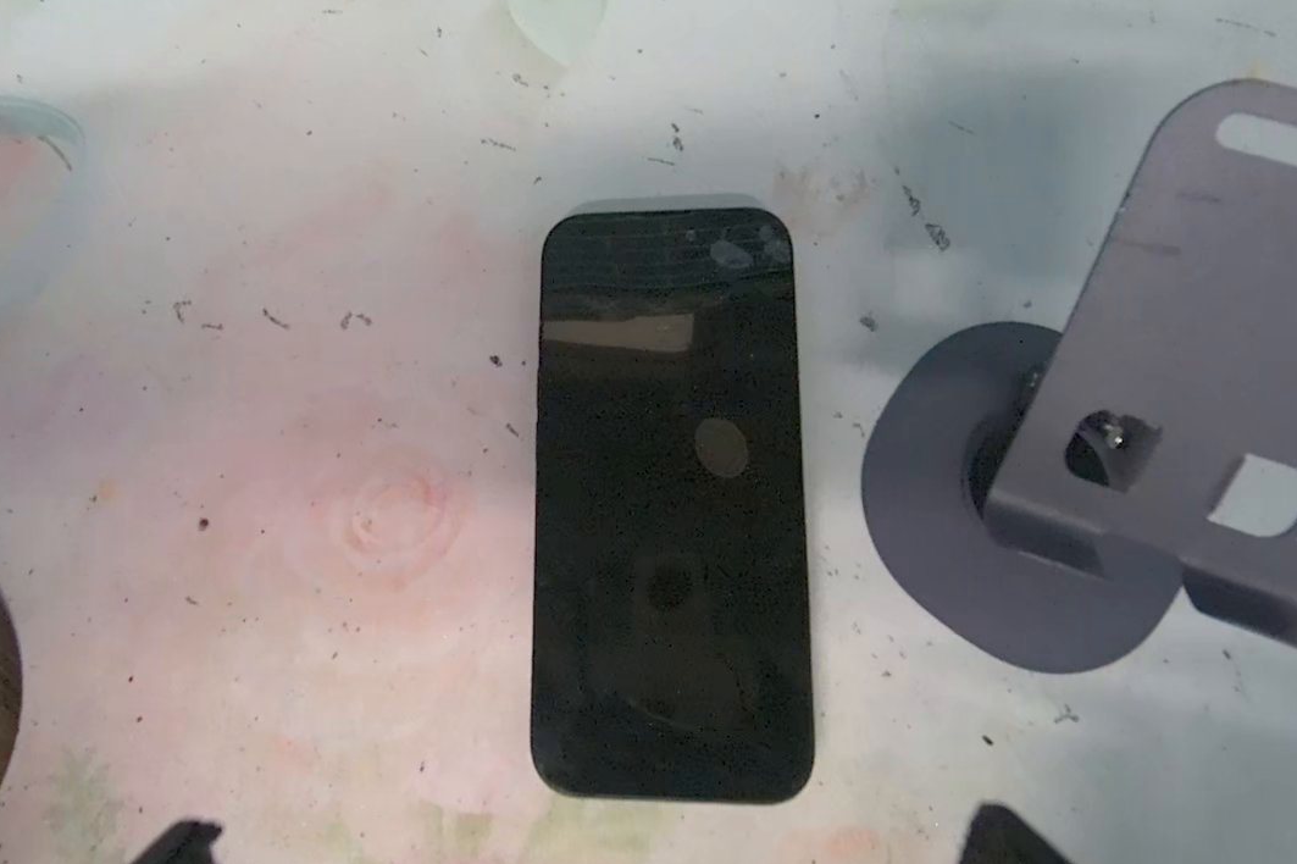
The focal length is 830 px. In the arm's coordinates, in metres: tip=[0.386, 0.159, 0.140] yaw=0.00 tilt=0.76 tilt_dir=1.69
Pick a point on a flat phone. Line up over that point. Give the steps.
Flat phone: at (665, 508)
Where the gripper would land: (621, 738)
Gap right in the image ≈ 0.013 m
Gap up in the image ≈ 0.055 m
Image right, in the arm's axes = (cos(yaw), sin(yaw)) = (cos(0.00), sin(0.00)) = (1.000, 0.000)
Image up, in the arm's axes = (-sin(yaw), cos(yaw)) = (0.000, 1.000)
Move = gap right × image right + gap up × image up = 0.013 × (1.000, 0.000) + 0.055 × (0.000, 1.000) = (0.013, 0.055) m
Target = tip + move = (0.386, 0.159) + (0.013, 0.055) = (0.399, 0.214) m
Length of the move = √(0.013² + 0.055²) = 0.057 m
Lined up to begin with (within 0.02 m)? 0.057 ≥ 0.02, so no
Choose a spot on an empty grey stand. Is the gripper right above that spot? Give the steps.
Empty grey stand: at (1263, 355)
Where the gripper would land: (621, 738)
Gap right in the image ≈ 0.118 m
Gap up in the image ≈ 0.067 m
Image right, in the arm's axes = (cos(yaw), sin(yaw)) = (cos(0.00), sin(0.00)) = (1.000, 0.000)
Image up, in the arm's axes = (-sin(yaw), cos(yaw)) = (0.000, 1.000)
Move = gap right × image right + gap up × image up = 0.118 × (1.000, 0.000) + 0.067 × (0.000, 1.000) = (0.118, 0.067) m
Target = tip + move = (0.386, 0.159) + (0.118, 0.067) = (0.504, 0.226) m
Length of the move = √(0.118² + 0.067²) = 0.136 m
Lined up (within 0.02 m)? 0.136 ≥ 0.02, so no
